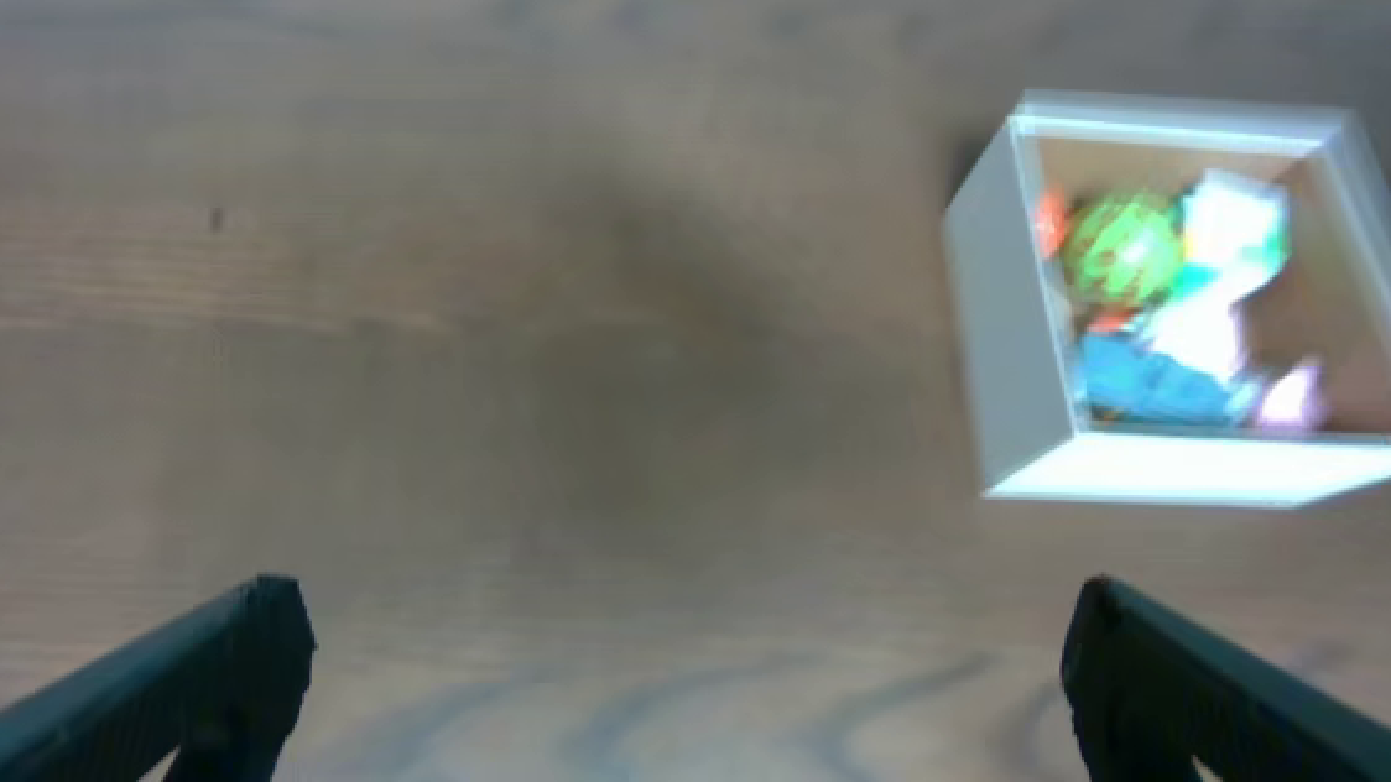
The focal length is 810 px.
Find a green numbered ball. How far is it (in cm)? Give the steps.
Pixel: (1122, 258)
Edge pixels: (1121, 194), (1121, 303)
Size in pixels = 303 - 194 = 109 px
True size ≈ 6.3 cm
Depth = focal length × true size / size in pixels = 810 × 6.3 / 109 = 46.8 cm
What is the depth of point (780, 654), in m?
0.401
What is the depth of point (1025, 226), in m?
0.407
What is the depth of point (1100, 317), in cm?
47.8
